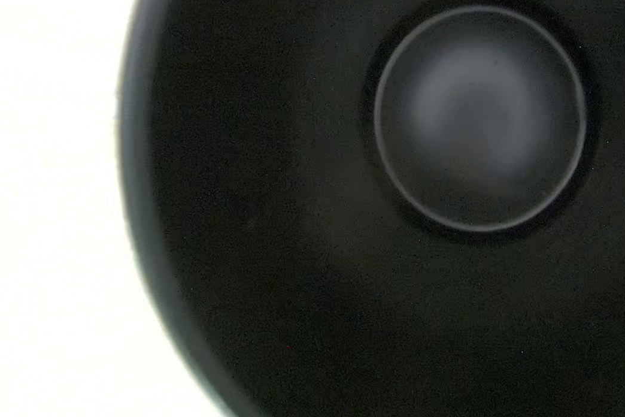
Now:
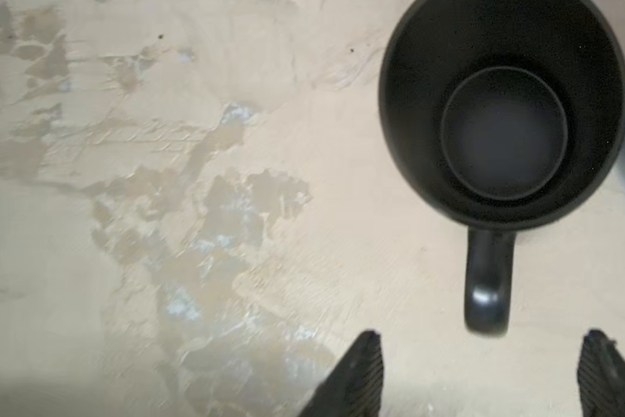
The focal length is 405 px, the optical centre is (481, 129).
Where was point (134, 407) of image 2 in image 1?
out of view
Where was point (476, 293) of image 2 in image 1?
out of view
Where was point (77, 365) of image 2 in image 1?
out of view
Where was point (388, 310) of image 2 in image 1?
hidden
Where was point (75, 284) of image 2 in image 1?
out of view
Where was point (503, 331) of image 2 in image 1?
out of view
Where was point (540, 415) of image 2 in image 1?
out of view
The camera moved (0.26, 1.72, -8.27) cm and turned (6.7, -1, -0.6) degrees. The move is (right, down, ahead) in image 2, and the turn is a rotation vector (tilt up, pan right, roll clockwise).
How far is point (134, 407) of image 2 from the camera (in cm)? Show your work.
In image 1: out of view, so can't triangulate
Depth by eye ≈ 21.4 cm
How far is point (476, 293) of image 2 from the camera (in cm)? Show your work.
In image 1: out of view, so can't triangulate
Depth by eye ≈ 14.0 cm
